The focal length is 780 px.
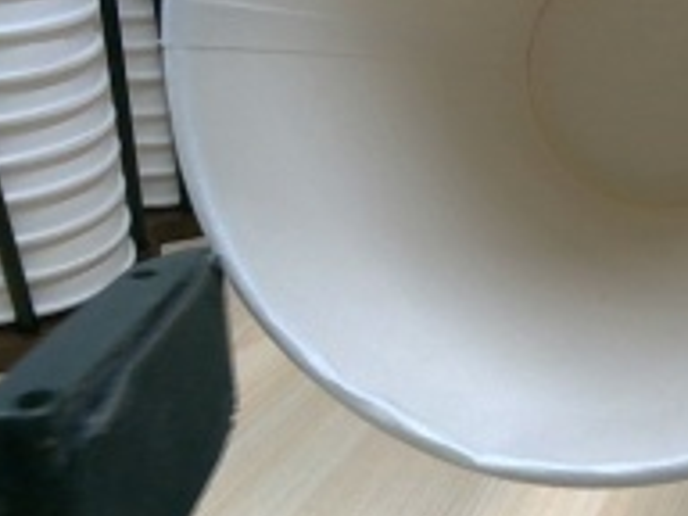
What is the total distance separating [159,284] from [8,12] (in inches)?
8.06

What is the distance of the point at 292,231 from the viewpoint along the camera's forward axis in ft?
0.36

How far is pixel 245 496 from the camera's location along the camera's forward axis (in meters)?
0.25

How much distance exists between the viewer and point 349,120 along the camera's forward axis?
0.382 ft

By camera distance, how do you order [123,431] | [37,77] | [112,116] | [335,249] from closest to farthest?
[123,431], [335,249], [37,77], [112,116]

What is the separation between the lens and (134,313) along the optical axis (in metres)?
0.08

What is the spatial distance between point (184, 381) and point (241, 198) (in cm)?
2.7

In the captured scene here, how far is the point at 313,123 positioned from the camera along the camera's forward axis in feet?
0.40

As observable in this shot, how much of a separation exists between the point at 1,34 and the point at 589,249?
0.699ft

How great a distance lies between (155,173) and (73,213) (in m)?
0.07

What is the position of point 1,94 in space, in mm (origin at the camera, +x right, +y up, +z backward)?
(-108, 53, -268)

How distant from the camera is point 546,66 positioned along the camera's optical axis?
0.463 ft

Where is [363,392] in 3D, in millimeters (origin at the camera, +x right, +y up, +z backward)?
(3, -17, -99)

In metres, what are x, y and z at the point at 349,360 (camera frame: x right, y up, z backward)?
(0.001, -0.013, -0.102)

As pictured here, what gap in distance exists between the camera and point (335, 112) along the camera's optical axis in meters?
0.12

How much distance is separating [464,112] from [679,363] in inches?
2.41

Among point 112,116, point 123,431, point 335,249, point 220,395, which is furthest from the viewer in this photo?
point 112,116

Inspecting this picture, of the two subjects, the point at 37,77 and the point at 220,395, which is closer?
the point at 220,395

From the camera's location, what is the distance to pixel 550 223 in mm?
126

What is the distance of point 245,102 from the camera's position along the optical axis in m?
0.12

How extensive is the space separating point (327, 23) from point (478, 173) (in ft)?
0.12

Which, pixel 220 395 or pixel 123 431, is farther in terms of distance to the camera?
pixel 220 395

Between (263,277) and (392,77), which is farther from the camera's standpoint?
(392,77)
